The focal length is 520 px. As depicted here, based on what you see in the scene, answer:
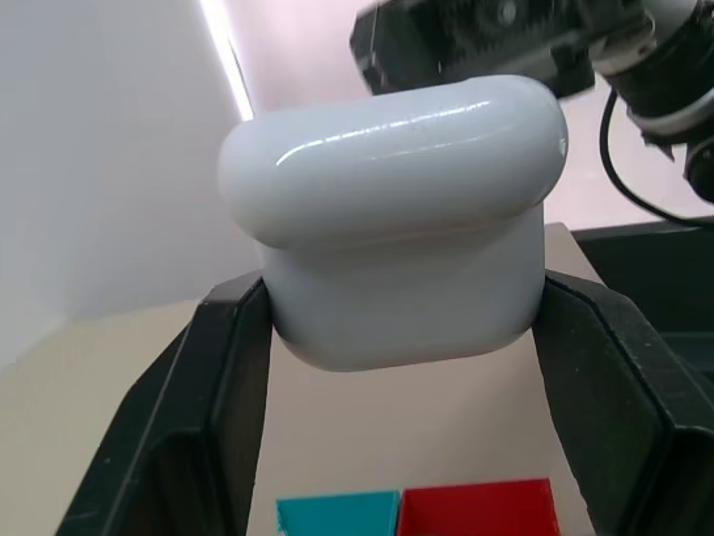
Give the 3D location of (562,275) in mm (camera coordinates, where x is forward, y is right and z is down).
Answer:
(89, 35, 1)

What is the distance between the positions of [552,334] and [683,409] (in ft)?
0.097

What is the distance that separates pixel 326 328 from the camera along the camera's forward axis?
91mm

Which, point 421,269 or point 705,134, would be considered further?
point 705,134

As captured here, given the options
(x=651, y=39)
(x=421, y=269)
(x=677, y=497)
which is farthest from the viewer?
(x=651, y=39)

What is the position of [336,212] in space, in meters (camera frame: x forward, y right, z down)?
(0.074, -0.003, -0.008)

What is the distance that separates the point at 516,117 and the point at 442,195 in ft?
0.049

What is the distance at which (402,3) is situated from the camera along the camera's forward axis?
6.01 inches

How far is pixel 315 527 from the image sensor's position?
0.896ft

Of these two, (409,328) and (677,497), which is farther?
(409,328)

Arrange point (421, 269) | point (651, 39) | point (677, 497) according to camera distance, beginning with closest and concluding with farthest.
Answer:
point (677, 497), point (421, 269), point (651, 39)

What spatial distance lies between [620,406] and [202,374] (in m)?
0.054

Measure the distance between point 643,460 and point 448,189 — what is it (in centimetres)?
4.2

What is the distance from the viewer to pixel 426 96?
0.245 feet

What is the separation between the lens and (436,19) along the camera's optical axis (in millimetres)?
155

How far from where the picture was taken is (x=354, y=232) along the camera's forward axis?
0.252ft

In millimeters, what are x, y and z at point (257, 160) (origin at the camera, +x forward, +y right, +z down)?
(72, -14, -15)

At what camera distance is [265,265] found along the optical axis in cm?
8.9

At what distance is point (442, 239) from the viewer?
0.272 feet

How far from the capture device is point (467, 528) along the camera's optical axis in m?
0.254

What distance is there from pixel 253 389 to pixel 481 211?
4.4cm

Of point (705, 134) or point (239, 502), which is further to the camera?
point (705, 134)

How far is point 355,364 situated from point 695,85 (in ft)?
0.886
